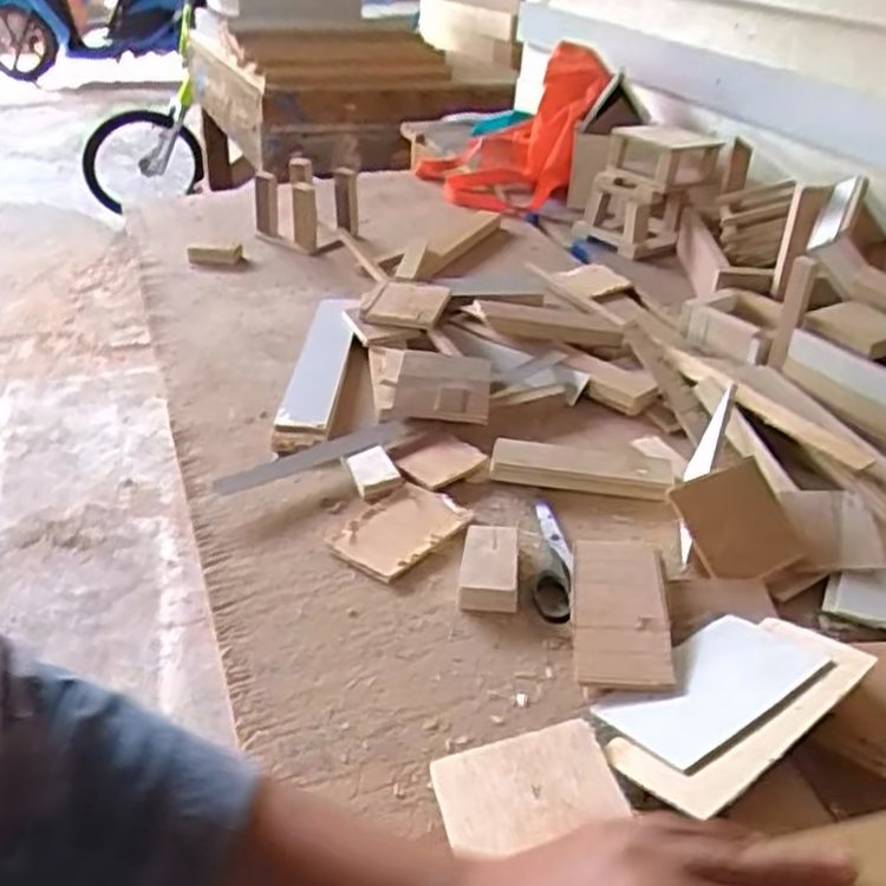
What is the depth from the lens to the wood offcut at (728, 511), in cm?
59.6
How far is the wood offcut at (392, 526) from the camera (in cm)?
63.2
